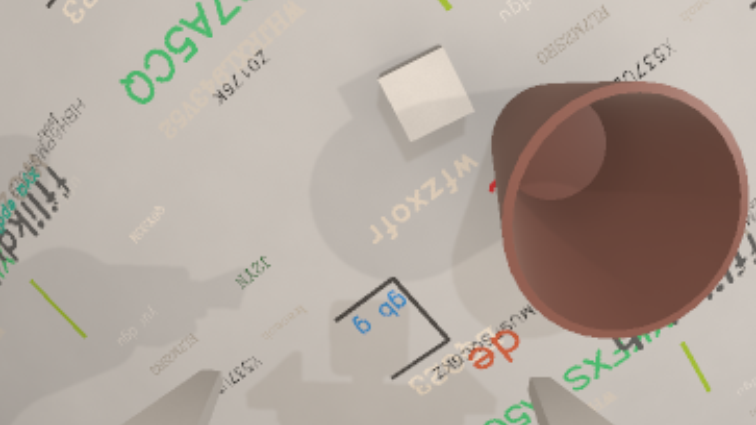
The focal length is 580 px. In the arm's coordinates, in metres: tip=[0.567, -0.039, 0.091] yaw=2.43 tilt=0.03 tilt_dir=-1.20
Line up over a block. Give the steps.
Block: at (425, 92)
Where the gripper would land: (389, 186)
Error right in the image ≈ 0.013 m
Error up in the image ≈ 0.045 m
Image right, in the arm's axes = (cos(yaw), sin(yaw)) = (cos(2.43), sin(2.43)) = (-0.757, 0.653)
Image up, in the arm's axes = (-sin(yaw), cos(yaw)) = (-0.653, -0.757)
Move = error right * image right + error up * image up = 0.013 * (-0.757, 0.653) + 0.045 * (-0.653, -0.757) = (-0.039, -0.026) m
Goal = tip + move = (0.567, -0.039) + (-0.039, -0.026) = (0.528, -0.065) m
Distance to move = sqrt((-0.039)^2 + (-0.026)^2) = 0.047 m
Already lined up (within 0.02 m)? 0.047 >= 0.02, so no
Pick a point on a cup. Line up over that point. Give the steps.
Cup: at (617, 203)
Where the gripper would land: (389, 186)
Error right in the image ≈ 0.093 m
Error up in the image ≈ 0.007 m (measured in the arm's xy plane; from this camera angle, the point appears below the landing spot)
Image right, in the arm's axes = (cos(yaw), sin(yaw)) = (cos(2.43), sin(2.43)) = (-0.757, 0.653)
Image up, in the arm's axes = (-sin(yaw), cos(yaw)) = (-0.653, -0.757)
Move = error right * image right + error up * image up = 0.093 * (-0.757, 0.653) + 0.007 * (-0.653, -0.757) = (-0.075, 0.055) m
Goal = tip + move = (0.567, -0.039) + (-0.075, 0.055) = (0.492, 0.016) m
Distance to move = sqrt((-0.075)^2 + 0.055^2) = 0.093 m
Already lined up (within 0.02 m)? 0.093 >= 0.02, so no
